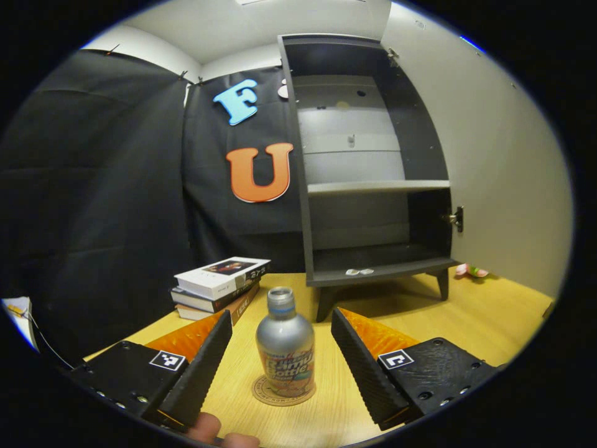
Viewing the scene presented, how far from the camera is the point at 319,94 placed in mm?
607

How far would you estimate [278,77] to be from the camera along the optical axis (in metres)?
0.82

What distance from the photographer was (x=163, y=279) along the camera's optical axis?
0.67 m

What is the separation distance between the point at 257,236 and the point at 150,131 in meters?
0.75

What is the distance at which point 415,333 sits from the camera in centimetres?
29.0

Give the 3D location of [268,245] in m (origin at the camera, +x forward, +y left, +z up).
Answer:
(0.818, 0.123, -0.102)

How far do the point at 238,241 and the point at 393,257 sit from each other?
2.064 ft

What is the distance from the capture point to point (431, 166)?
16.29 inches

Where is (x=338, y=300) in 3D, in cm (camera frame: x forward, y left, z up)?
(48.7, -11.0, -23.1)

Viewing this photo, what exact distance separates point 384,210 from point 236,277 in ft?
1.60

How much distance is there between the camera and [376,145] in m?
0.59

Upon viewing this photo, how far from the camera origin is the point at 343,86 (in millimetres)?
596

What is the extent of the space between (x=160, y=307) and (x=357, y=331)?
869mm

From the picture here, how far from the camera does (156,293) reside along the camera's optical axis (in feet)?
2.05

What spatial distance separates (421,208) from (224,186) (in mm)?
772

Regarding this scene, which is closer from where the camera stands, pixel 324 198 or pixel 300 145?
pixel 300 145

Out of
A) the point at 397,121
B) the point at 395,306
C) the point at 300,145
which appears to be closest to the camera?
the point at 300,145

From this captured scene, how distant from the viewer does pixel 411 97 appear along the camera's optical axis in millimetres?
382

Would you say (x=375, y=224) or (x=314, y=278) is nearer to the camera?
(x=314, y=278)

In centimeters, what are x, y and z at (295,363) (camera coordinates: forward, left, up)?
(15.1, 0.0, -15.6)

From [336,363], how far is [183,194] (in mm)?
943

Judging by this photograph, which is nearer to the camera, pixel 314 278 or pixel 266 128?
pixel 314 278

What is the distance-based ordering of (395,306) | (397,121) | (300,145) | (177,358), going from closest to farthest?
(177,358) < (300,145) < (395,306) < (397,121)
